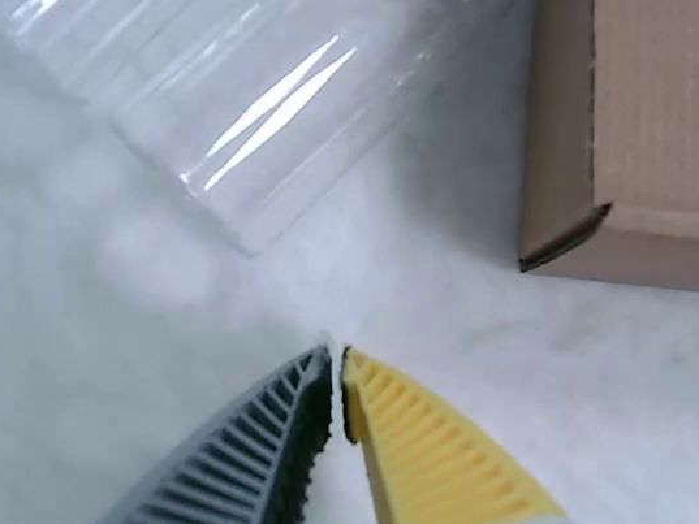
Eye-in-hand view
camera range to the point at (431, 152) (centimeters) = 18.3
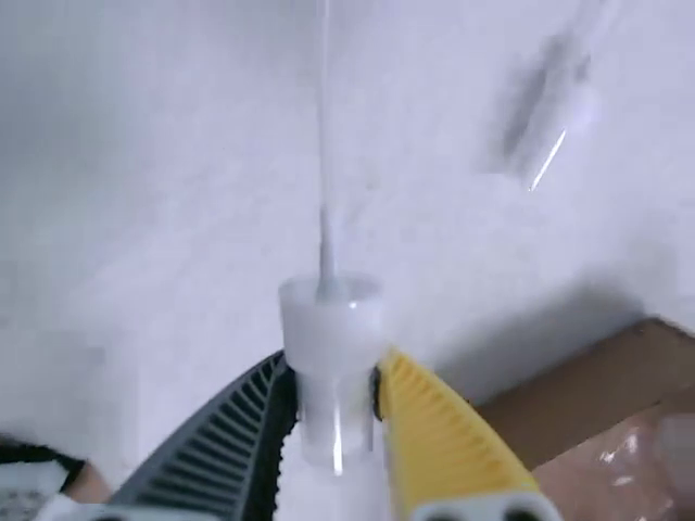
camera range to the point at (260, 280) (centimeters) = 21.9
